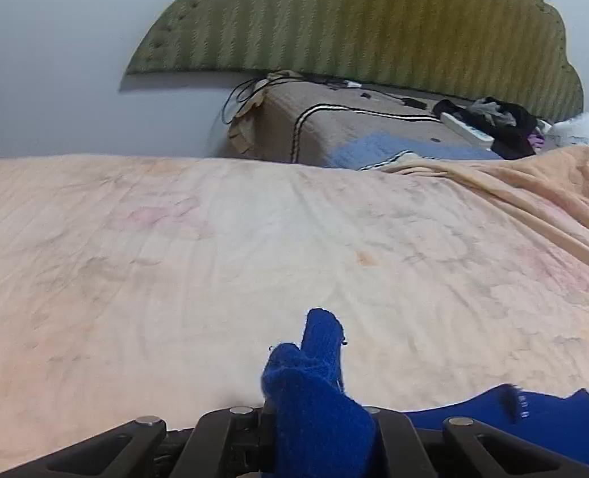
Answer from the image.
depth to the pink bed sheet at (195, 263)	358 mm
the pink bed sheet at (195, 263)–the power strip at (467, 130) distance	950 mm
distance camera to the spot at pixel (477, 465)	65 mm
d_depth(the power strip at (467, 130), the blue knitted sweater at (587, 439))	821 mm
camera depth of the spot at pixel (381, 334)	320 mm
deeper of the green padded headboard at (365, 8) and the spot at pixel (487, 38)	The spot at pixel (487, 38)
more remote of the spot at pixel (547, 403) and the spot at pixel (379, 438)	The spot at pixel (547, 403)
